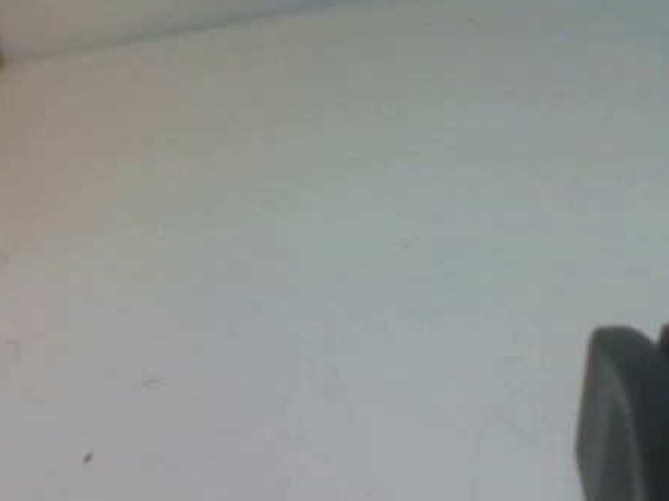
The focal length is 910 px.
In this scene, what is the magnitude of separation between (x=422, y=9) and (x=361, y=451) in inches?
15.94

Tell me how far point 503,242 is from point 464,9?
27.9 centimetres

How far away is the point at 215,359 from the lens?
34.4 cm

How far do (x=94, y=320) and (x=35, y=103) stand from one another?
244 mm

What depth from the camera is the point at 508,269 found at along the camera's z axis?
0.375m

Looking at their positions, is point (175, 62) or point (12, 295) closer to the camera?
point (12, 295)

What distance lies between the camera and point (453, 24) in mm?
599

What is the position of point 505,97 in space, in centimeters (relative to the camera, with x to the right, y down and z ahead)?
(9.4, -8.5, 50.6)

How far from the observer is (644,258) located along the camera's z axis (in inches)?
14.68

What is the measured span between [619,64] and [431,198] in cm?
17.2

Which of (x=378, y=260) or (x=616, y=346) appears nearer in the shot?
(x=616, y=346)

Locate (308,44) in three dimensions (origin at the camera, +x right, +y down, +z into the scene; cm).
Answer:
(-1.7, -13.7, 59.9)

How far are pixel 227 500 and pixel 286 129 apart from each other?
0.847ft

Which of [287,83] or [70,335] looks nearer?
[70,335]

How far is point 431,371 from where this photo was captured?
329mm

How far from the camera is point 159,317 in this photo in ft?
1.210

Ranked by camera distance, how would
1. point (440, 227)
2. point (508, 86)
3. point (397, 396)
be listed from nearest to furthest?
point (397, 396)
point (440, 227)
point (508, 86)

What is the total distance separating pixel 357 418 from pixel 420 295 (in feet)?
0.234

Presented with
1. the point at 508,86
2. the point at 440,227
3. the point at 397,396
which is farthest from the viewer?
the point at 508,86

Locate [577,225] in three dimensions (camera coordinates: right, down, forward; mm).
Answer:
(104, -11, 397)

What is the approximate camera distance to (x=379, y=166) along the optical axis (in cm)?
45.6

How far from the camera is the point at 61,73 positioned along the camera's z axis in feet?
1.972

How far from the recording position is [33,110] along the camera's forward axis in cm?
55.5
